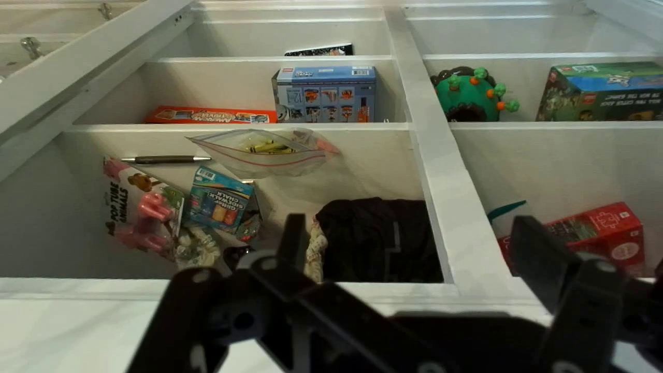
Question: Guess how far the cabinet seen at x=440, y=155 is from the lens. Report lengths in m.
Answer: Seen from the camera, the cabinet seen at x=440, y=155 lies at a depth of 0.431 m.

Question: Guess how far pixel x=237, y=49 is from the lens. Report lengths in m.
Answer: Seen from the camera, pixel x=237, y=49 lies at a depth of 1.072 m.

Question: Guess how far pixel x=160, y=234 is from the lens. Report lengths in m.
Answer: Seen from the camera, pixel x=160, y=234 lies at a depth of 0.639 m.

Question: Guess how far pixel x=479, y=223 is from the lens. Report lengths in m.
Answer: Seen from the camera, pixel x=479, y=223 lies at a depth of 0.339 m.

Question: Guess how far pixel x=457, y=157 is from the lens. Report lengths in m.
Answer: Seen from the camera, pixel x=457, y=157 lies at a depth of 0.426 m.

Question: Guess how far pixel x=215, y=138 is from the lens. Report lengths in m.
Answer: Seen from the camera, pixel x=215, y=138 lies at a depth of 0.555 m.

